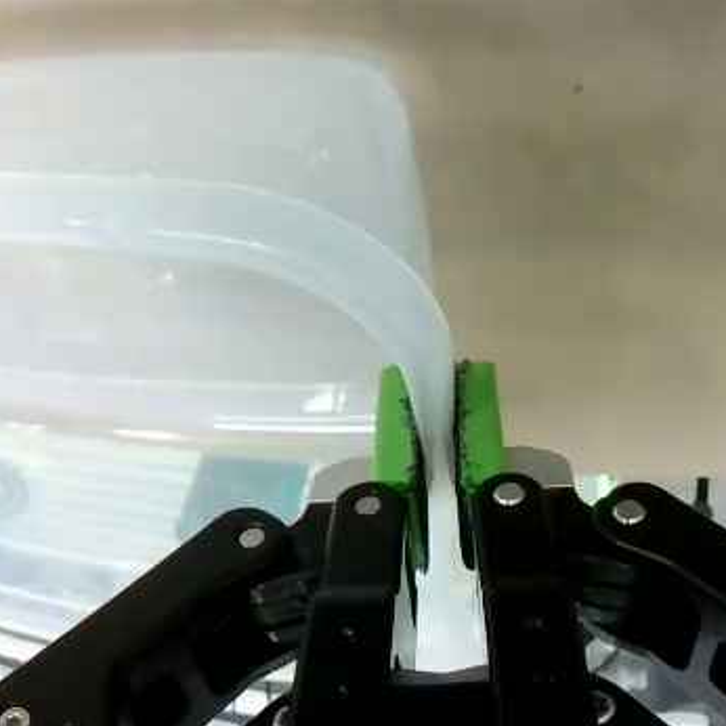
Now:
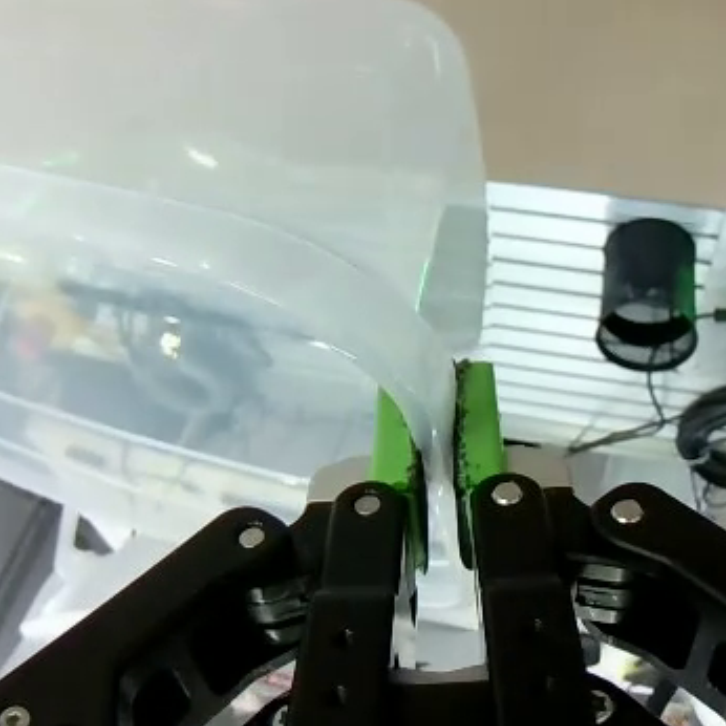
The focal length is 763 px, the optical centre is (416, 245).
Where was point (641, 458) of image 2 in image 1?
hidden
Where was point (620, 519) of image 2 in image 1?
on the gripper
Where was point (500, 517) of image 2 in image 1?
on the gripper
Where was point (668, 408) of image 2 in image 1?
hidden
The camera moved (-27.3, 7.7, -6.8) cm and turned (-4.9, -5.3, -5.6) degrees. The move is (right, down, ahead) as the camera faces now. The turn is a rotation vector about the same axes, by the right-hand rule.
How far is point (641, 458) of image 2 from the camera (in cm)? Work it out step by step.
In image 1: hidden, so can't triangulate
Depth by eye ≈ 84.1 cm
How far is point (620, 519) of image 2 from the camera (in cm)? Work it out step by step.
In image 1: it moves with the camera, so can't triangulate
Depth by eye ≈ 10.2 cm
